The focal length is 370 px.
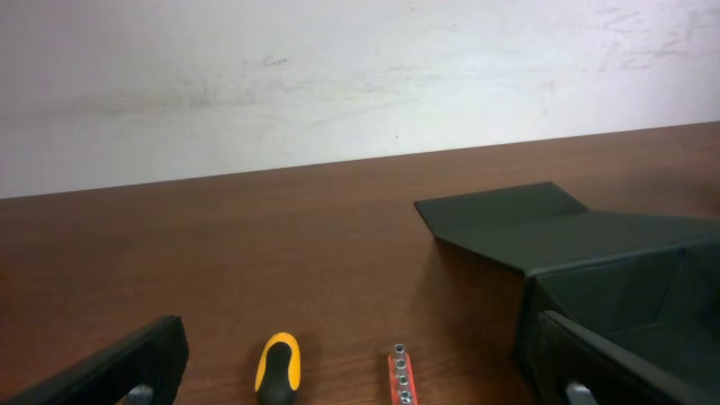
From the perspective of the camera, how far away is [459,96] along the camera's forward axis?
0.60 meters

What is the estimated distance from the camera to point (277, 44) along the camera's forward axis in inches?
20.61

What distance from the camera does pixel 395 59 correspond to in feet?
1.82

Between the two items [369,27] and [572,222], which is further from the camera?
[369,27]

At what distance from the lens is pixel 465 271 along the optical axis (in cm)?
36.6

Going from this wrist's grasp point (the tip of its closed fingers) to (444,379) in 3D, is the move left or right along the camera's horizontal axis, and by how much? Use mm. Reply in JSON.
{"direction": "right", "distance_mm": 62}

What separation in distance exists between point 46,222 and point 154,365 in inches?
22.42

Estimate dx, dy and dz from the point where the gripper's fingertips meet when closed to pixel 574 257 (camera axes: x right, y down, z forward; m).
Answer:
(0.151, 0.004, 0.160)

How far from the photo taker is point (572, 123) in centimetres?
65.1

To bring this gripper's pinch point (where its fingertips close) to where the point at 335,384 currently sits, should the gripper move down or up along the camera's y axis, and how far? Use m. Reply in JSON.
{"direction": "down", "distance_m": 0.099}

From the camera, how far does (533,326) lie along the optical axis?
25.2cm

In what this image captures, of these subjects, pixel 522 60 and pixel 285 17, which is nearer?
pixel 285 17

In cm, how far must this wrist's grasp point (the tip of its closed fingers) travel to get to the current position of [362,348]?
21.5

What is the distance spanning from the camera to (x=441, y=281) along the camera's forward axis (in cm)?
35.5

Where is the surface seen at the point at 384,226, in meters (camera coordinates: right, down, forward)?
(0.028, 0.028, 0.445)

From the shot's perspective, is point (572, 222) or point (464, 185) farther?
point (464, 185)

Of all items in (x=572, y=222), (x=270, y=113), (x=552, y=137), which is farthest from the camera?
(x=552, y=137)

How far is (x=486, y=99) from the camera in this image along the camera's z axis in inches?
23.90

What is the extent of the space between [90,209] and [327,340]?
43.9cm

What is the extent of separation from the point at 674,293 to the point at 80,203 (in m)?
0.72

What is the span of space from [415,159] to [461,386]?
40.8cm

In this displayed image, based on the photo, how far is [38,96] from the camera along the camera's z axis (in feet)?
1.67

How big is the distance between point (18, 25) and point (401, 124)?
1.759 feet

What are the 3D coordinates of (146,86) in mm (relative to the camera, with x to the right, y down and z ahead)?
(-310, -170, 524)

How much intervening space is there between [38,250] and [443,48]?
609 mm

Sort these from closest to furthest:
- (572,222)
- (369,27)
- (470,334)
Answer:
(470,334) → (572,222) → (369,27)

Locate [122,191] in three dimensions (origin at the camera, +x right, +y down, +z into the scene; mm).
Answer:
(-376, -19, 570)
